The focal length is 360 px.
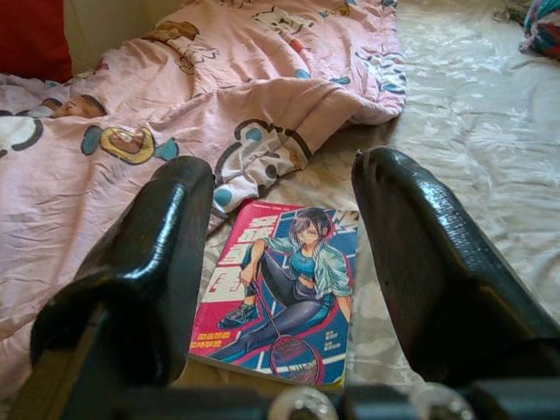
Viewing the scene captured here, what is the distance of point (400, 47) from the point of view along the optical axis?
0.87 m

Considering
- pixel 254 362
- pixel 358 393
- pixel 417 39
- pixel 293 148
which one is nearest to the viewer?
pixel 358 393

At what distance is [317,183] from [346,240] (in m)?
0.12

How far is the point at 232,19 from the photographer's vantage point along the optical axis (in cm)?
97.6

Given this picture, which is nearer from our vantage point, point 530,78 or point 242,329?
point 242,329

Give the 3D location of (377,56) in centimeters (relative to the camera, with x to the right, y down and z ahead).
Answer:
(24.0, -35.4, 82.0)

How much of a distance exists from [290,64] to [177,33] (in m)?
0.34

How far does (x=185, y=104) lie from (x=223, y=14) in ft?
1.97

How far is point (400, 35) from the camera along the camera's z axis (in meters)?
0.96

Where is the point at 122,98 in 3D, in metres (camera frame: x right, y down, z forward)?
(-0.272, -0.194, 0.628)

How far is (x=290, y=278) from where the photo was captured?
37.5 centimetres

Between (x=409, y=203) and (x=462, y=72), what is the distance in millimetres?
891

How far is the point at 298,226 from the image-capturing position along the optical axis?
16.90 inches

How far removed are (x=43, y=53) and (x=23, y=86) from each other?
9.5 cm

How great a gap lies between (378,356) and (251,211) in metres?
0.22

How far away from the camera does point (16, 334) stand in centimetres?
32.8

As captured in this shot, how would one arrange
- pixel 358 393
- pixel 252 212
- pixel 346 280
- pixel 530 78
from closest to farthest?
1. pixel 358 393
2. pixel 346 280
3. pixel 252 212
4. pixel 530 78

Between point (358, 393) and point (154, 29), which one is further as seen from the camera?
point (154, 29)

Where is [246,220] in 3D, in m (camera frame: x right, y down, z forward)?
(-0.036, 0.017, 0.436)

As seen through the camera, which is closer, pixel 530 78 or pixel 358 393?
pixel 358 393

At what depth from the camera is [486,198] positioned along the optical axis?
1.597 feet

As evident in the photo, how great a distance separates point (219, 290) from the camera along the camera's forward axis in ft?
1.19

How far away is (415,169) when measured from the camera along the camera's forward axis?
75 millimetres
